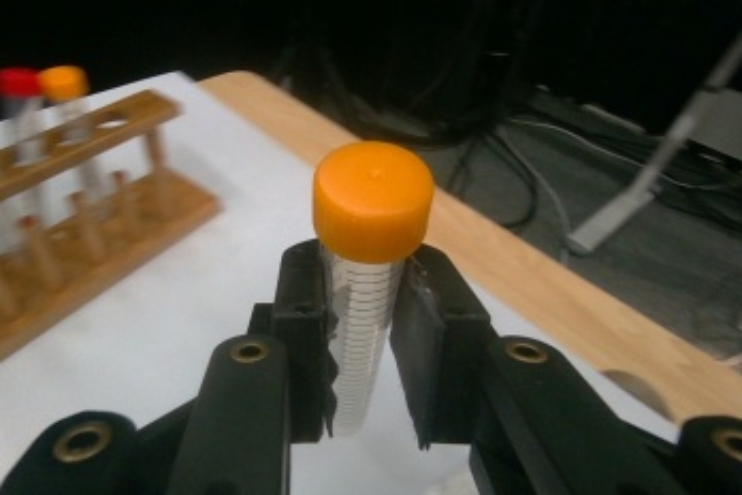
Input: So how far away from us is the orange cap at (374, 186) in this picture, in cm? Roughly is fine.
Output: The camera is 6 cm from the orange cap at (374, 186).
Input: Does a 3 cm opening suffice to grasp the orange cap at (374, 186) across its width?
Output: yes
